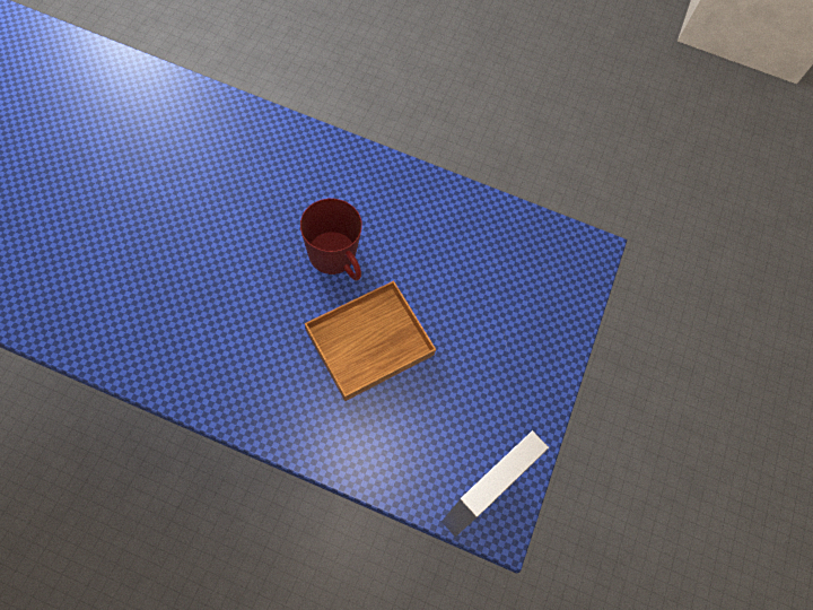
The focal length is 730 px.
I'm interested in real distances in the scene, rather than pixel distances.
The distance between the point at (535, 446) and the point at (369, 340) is 35.5 cm.
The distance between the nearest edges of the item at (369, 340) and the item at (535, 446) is 20.0 cm.
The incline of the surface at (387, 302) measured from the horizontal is 0°.
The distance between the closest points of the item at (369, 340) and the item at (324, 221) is 2.5 cm.
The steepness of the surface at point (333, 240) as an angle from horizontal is 0°.
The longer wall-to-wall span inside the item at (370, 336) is 15.7 cm.
